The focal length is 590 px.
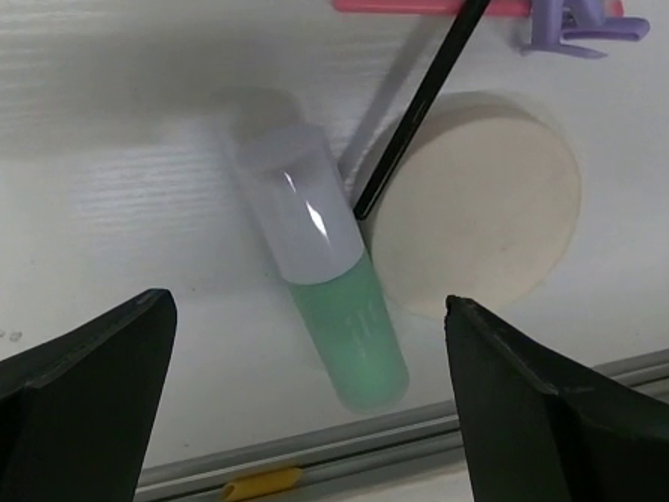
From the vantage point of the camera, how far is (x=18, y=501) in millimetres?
78

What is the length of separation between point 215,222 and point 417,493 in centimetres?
19.1

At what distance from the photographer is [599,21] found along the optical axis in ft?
0.61

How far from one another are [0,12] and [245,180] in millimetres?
81

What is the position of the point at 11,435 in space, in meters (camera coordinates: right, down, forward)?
(-0.042, 0.024, 0.076)

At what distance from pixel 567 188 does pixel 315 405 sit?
0.14 metres

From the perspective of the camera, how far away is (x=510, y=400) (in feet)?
0.32

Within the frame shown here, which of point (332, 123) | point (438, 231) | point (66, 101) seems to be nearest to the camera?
point (66, 101)

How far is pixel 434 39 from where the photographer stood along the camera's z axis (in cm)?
19.4

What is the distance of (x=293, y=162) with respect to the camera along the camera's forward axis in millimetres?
176

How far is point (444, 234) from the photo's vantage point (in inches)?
8.75

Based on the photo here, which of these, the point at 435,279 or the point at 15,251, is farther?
the point at 435,279

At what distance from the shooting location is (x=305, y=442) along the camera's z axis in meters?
0.28

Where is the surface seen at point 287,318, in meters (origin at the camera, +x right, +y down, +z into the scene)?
(-0.019, 0.027, 0.237)

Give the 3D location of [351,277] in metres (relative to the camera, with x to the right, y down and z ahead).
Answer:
(0.006, 0.009, 0.200)

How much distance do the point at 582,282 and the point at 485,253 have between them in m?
0.07

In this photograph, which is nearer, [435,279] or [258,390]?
[435,279]

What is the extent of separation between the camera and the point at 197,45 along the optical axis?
175 millimetres

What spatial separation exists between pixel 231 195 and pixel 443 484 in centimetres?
20.1

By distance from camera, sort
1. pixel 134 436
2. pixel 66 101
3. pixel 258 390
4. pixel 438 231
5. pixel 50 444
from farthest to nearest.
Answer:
pixel 258 390, pixel 438 231, pixel 66 101, pixel 134 436, pixel 50 444

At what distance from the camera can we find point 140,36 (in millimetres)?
170

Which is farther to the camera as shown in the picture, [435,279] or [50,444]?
[435,279]

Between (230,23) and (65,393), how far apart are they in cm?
12.3
